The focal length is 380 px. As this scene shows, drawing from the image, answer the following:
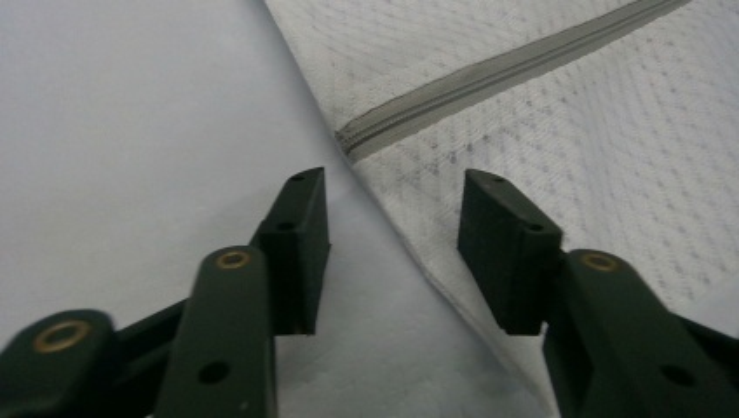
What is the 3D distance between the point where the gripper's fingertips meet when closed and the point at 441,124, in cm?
2.7

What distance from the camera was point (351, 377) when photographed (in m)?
0.095

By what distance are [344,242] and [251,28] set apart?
0.303ft

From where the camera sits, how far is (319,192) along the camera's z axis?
9.0 centimetres

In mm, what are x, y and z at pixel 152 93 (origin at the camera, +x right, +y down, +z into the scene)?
(-74, -39, 128)

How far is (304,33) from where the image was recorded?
0.135 metres

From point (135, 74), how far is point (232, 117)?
40mm

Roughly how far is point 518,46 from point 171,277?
13.8 cm

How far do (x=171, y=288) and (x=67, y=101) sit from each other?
0.253 feet

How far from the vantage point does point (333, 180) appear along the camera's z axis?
0.118 meters

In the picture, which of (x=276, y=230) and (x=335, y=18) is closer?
(x=276, y=230)

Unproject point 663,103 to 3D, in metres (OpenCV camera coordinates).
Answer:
(0.104, -0.038, 0.133)

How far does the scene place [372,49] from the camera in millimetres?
133

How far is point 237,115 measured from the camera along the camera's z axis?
12.6 centimetres

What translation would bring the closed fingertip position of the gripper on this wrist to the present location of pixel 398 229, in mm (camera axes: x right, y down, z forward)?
(4, 10, 3)

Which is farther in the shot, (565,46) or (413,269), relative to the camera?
(565,46)

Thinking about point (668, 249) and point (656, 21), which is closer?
point (668, 249)

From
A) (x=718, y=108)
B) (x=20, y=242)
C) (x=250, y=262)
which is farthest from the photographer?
(x=718, y=108)

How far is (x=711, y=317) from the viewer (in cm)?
10.4

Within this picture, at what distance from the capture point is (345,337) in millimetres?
99

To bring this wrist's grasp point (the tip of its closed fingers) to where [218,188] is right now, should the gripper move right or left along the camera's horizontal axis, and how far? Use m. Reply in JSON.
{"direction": "left", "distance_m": 0.050}

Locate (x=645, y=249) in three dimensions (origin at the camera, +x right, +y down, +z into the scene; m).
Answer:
(0.082, 0.012, 0.112)

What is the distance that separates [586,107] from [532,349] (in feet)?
0.284

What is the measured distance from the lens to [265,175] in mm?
117

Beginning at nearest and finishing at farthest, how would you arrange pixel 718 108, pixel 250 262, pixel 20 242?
pixel 250 262 < pixel 20 242 < pixel 718 108

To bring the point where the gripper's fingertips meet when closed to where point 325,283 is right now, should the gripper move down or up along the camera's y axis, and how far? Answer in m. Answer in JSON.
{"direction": "down", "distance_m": 0.025}
